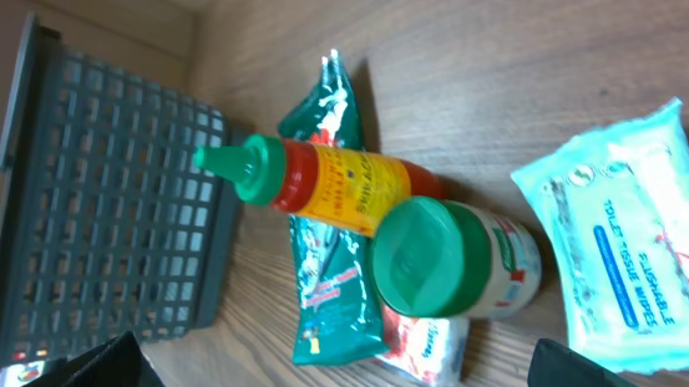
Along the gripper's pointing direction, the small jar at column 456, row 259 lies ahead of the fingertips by 9.9 centimetres.
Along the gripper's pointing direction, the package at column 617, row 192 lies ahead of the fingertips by 11.0 centimetres.
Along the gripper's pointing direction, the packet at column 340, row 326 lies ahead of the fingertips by 18.6 centimetres.
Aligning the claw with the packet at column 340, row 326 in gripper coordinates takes 0.3 centimetres right and 15.1 centimetres down.
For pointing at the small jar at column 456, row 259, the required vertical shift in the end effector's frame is down.
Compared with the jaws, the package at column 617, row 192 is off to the right.
